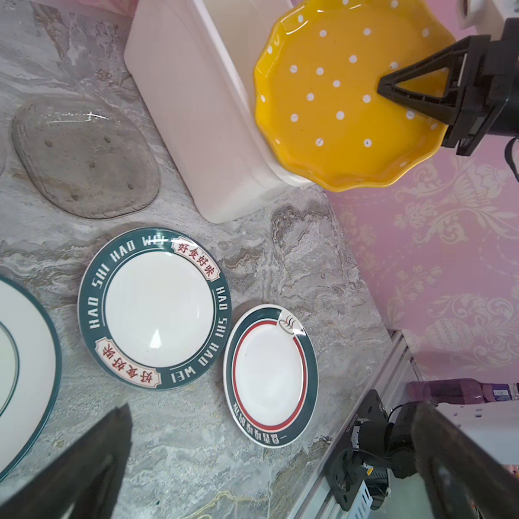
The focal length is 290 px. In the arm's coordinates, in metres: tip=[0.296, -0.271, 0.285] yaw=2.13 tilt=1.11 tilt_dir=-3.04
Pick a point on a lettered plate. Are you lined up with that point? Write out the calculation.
Lettered plate: pixel (271, 377)
Where the gripper would land, going straight down: (80, 414)
Gap right in the image ≈ 0.239 m
Gap up in the image ≈ 0.044 m
Image right, in the arm's axes = (cos(yaw), sin(yaw)) = (cos(2.13), sin(2.13)) = (-0.531, 0.848)
Image up, in the arm's axes = (-sin(yaw), cos(yaw)) = (-0.848, -0.531)
Move = gap right * image right + gap up * image up = 0.239 * (-0.531, 0.848) + 0.044 * (-0.848, -0.531) = (-0.164, 0.179) m
New position = tip + move = (0.296, -0.271) + (-0.164, 0.179) = (0.132, -0.092) m
Length of the move = sqrt((-0.164)^2 + 0.179^2) = 0.243 m
Lined up (within 0.02 m)? 0.243 >= 0.02, so no
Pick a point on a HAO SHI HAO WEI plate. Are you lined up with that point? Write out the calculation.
HAO SHI HAO WEI plate: pixel (153, 303)
Where the gripper would land, going straight down: (80, 414)
Gap right in the image ≈ 0.046 m
Gap up in the image ≈ 0.110 m
Image right, in the arm's axes = (cos(yaw), sin(yaw)) = (cos(2.13), sin(2.13)) = (-0.531, 0.848)
Image up, in the arm's axes = (-sin(yaw), cos(yaw)) = (-0.848, -0.531)
Move = gap right * image right + gap up * image up = 0.046 * (-0.531, 0.848) + 0.110 * (-0.848, -0.531) = (-0.118, -0.019) m
New position = tip + move = (0.296, -0.271) + (-0.118, -0.019) = (0.178, -0.290) m
Length of the move = sqrt((-0.118)^2 + (-0.019)^2) = 0.120 m
Lined up (within 0.02 m)? 0.120 >= 0.02, so no
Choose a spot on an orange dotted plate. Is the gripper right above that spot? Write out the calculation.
Orange dotted plate: pixel (343, 137)
Where the gripper would land, going straight down: (80, 414)
Gap right in the image ≈ 0.129 m
Gap up in the image ≈ 0.239 m
Image right, in the arm's axes = (cos(yaw), sin(yaw)) = (cos(2.13), sin(2.13)) = (-0.531, 0.848)
Image up, in the arm's axes = (-sin(yaw), cos(yaw)) = (-0.848, -0.531)
Move = gap right * image right + gap up * image up = 0.129 * (-0.531, 0.848) + 0.239 * (-0.848, -0.531) = (-0.271, -0.018) m
New position = tip + move = (0.296, -0.271) + (-0.271, -0.018) = (0.025, -0.289) m
Length of the move = sqrt((-0.271)^2 + (-0.018)^2) = 0.272 m
Lined up (within 0.02 m)? 0.272 >= 0.02, so no
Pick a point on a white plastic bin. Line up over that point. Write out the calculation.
White plastic bin: pixel (196, 42)
Where the gripper would land, going straight down: (80, 414)
Gap right in the image ≈ -0.009 m (as if seen from straight overhead; perspective puts the point's pixel right of the landing spot)
Gap up in the image ≈ 0.335 m
Image right, in the arm's axes = (cos(yaw), sin(yaw)) = (cos(2.13), sin(2.13)) = (-0.531, 0.848)
Image up, in the arm's axes = (-sin(yaw), cos(yaw)) = (-0.848, -0.531)
Move = gap right * image right + gap up * image up = -0.009 * (-0.531, 0.848) + 0.335 * (-0.848, -0.531) = (-0.279, -0.186) m
New position = tip + move = (0.296, -0.271) + (-0.279, -0.186) = (0.017, -0.457) m
Length of the move = sqrt((-0.279)^2 + (-0.186)^2) = 0.335 m
Lined up before moving (within 0.02 m)? 0.335 >= 0.02, so no
